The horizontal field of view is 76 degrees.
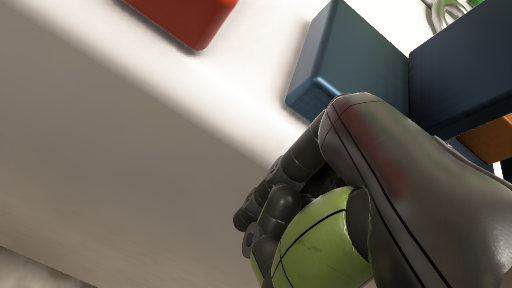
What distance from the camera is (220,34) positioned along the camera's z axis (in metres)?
0.222

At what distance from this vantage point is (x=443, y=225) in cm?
7.2

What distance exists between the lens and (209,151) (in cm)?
23.7

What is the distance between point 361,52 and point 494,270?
0.676 ft

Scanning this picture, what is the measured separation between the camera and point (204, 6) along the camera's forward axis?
17.1 centimetres

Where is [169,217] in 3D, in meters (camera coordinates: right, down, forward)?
(-0.093, 0.079, 0.356)

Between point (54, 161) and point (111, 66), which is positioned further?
point (54, 161)

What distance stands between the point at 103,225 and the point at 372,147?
1.431 ft

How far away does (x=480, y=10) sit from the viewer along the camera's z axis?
235 millimetres

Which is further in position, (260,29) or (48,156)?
(48,156)

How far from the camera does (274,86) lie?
230 mm

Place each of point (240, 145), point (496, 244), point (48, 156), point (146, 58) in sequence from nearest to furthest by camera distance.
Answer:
point (496, 244)
point (146, 58)
point (240, 145)
point (48, 156)

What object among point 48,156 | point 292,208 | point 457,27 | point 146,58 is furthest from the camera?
point 48,156

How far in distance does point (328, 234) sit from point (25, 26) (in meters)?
0.205

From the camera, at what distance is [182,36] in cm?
19.0

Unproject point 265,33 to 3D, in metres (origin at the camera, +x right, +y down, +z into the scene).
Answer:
(0.007, -0.083, 0.249)

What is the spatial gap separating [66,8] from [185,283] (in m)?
0.500

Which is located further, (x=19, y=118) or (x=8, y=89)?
(x=19, y=118)

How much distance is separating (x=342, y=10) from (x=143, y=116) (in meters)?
0.169

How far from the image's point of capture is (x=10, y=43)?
20.8cm

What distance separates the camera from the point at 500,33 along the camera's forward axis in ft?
0.678

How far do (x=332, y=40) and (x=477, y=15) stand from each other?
0.106m

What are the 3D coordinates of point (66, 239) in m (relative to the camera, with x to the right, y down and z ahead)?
(-0.328, 0.165, 0.573)
